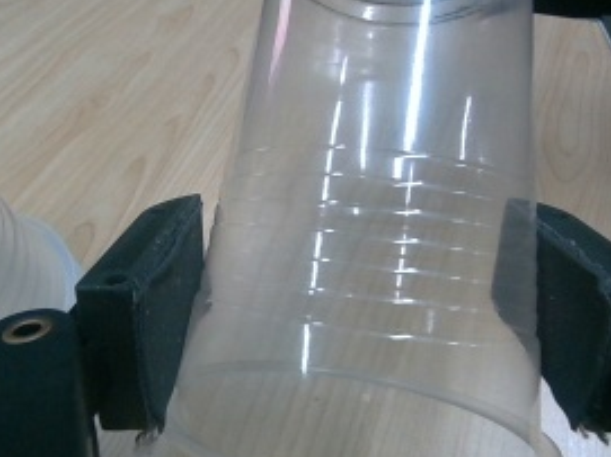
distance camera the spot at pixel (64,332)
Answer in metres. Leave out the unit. 0.069
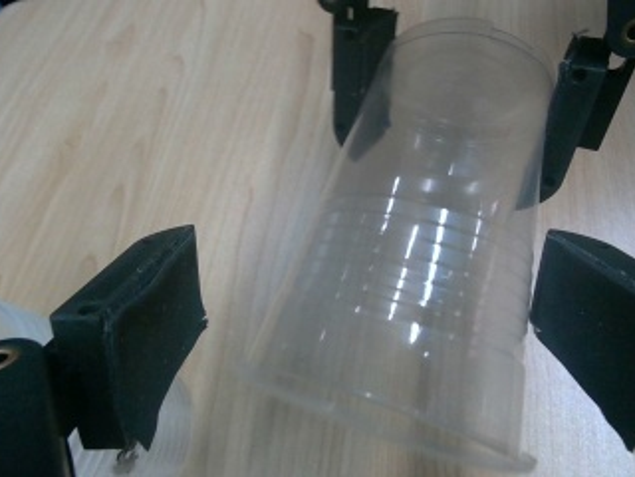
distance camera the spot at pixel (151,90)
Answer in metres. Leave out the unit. 0.318
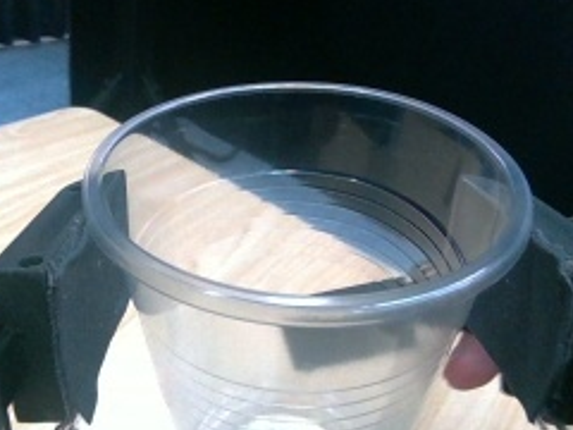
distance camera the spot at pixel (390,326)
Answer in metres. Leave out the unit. 0.069
